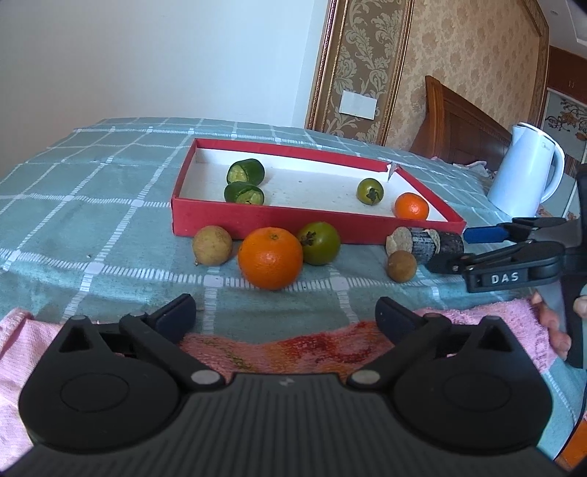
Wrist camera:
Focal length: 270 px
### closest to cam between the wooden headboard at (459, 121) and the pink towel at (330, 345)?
the pink towel

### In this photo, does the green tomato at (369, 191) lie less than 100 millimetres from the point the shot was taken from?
no

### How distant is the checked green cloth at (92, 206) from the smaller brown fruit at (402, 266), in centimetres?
roughly 29.0 centimetres

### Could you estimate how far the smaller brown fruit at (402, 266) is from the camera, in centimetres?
roughly 20.0 centimetres

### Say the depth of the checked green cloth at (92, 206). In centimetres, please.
roughly 22.2 centimetres

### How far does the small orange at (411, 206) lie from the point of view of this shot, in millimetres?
roughly 291 millimetres

